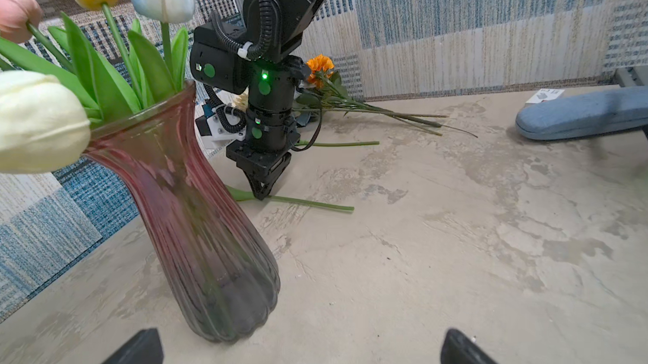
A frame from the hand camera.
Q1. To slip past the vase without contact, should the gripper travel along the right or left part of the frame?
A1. right

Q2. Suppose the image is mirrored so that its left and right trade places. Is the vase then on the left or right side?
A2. right

